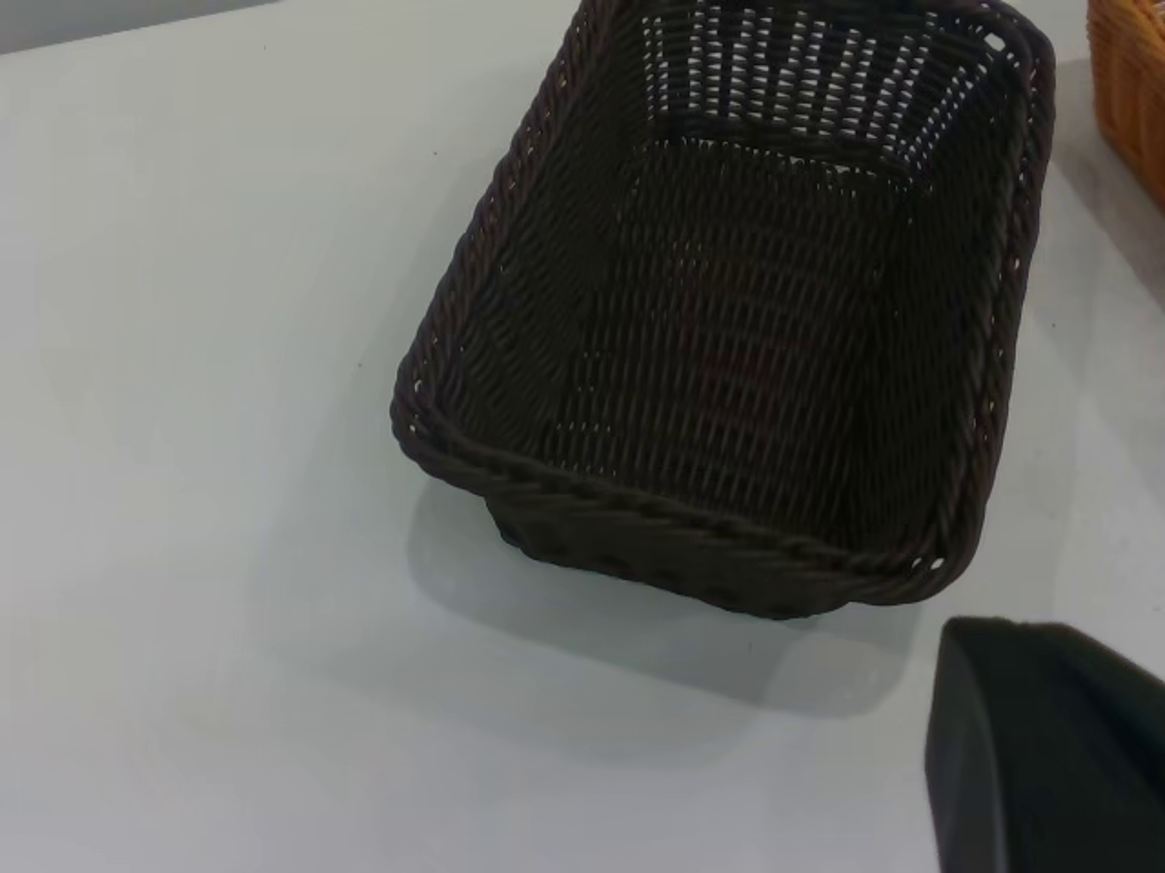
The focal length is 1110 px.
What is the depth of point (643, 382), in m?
0.497
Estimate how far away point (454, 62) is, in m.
0.647
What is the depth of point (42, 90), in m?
0.639
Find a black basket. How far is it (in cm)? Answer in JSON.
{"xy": [765, 308], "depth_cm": 52.0}
